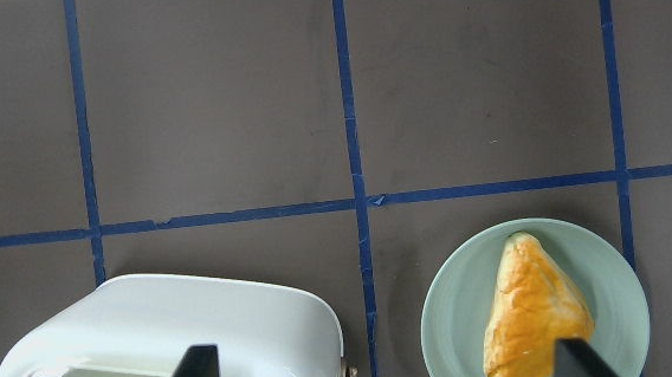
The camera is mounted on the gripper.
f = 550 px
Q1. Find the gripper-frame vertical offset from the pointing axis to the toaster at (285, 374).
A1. Shift 98 millimetres down.

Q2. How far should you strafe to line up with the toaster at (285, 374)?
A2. 49 millimetres to the left, roughly.

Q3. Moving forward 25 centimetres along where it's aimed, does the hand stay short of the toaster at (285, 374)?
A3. no

